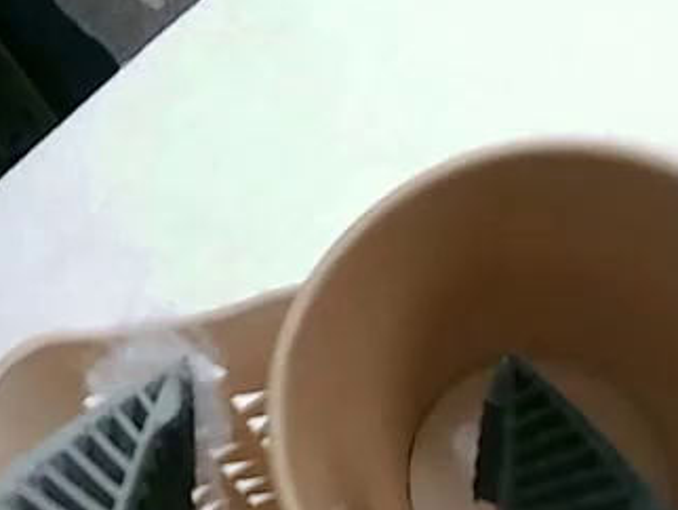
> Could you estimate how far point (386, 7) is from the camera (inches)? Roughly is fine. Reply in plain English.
It's 17 in away.
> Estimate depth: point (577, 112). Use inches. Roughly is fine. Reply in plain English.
Point (577, 112) sits about 15 in away.
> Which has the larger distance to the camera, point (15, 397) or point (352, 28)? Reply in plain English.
That's point (352, 28).
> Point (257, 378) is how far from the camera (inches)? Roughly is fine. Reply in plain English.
I'd estimate 9 in.
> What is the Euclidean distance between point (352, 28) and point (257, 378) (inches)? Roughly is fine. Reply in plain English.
Looks like 10 in.
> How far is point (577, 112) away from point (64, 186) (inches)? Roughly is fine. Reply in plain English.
I get 9 in.
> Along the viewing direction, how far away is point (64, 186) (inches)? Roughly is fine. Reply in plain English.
The camera is 16 in from point (64, 186).
